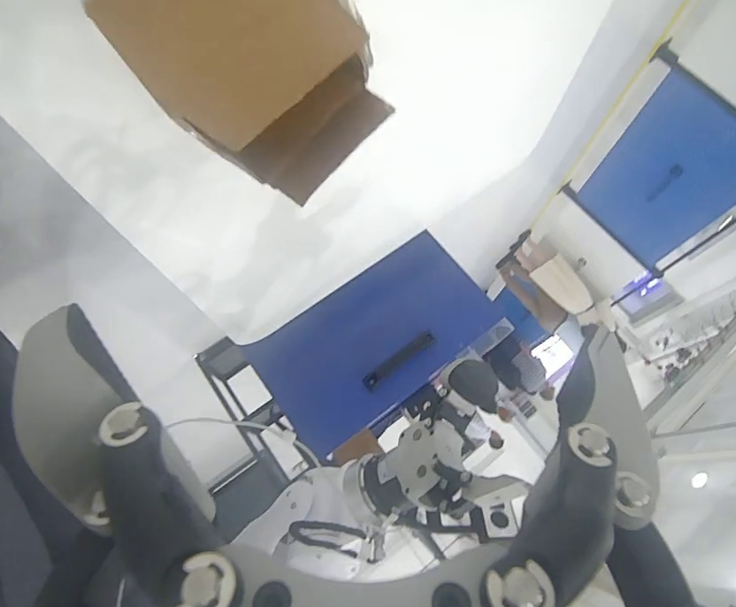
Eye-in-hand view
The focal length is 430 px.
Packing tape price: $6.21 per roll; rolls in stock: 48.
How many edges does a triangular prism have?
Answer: A triangular prism has nine edges.
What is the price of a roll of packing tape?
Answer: $6.21 per roll
For the point at x=694, y=7 and the point at x=280, y=243, how much farther from the camera is the first in millimeters?
Answer: Something like 1879 millimeters.
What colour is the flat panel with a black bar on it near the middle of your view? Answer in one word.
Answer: Blue
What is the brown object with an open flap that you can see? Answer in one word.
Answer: Box
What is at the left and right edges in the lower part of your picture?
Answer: Those are the grey and black fingers of a gripper.
Say how far the point at x=280, y=243 is from the spot seen at x=234, y=37. (Unit: millimeters)
Answer: About 279 millimeters, straight-line.
